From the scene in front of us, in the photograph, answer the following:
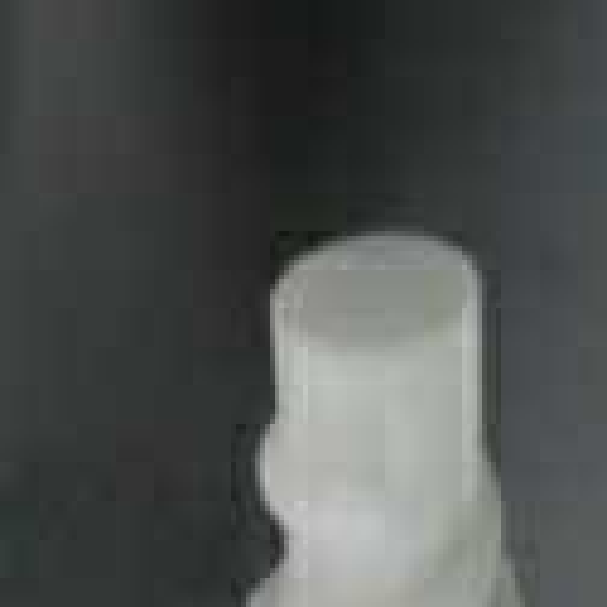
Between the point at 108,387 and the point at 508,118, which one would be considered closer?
the point at 508,118

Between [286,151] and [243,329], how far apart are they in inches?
0.89

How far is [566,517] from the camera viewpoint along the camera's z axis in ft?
0.495

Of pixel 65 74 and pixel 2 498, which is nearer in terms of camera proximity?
pixel 65 74

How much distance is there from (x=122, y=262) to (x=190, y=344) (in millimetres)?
15

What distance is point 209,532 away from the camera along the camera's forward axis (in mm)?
159

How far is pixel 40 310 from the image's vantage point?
0.489 feet

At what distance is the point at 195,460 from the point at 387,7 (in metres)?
0.064

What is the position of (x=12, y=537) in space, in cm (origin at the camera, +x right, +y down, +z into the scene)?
(-6.1, 2.8, 16.4)

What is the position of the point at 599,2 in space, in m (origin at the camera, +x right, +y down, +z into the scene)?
(0.049, -0.028, 0.124)

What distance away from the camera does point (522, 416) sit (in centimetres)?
14.6

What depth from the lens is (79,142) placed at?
5.48 inches

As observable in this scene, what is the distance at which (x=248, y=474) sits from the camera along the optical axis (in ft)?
0.507

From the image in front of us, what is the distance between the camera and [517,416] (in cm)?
14.6

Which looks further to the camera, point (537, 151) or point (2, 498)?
point (2, 498)

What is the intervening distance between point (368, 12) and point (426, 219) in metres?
0.024

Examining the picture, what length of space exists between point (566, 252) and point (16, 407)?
108 millimetres

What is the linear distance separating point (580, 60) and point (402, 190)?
0.107ft

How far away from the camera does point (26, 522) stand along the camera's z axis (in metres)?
0.163

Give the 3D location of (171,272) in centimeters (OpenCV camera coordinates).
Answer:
(-2.5, -0.3, 14.4)

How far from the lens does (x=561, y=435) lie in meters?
0.146
